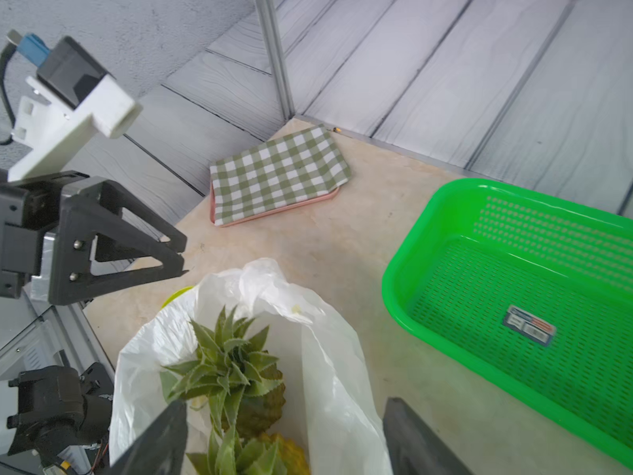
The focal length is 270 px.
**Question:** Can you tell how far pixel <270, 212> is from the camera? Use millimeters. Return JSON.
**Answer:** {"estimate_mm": 571}

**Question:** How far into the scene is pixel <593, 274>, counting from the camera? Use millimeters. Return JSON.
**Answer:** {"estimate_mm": 407}

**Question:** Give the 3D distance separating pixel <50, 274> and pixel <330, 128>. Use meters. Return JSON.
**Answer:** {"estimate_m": 0.679}

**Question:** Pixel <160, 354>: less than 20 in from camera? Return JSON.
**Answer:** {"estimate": true}

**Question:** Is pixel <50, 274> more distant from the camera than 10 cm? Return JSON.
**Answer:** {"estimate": true}

